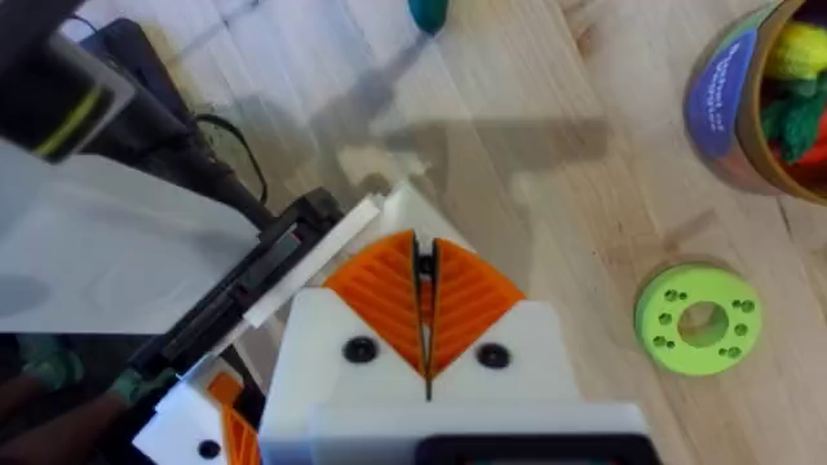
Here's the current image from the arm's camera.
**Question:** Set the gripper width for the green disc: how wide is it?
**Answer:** About 3.6 in

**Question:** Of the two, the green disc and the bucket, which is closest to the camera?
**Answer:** The bucket

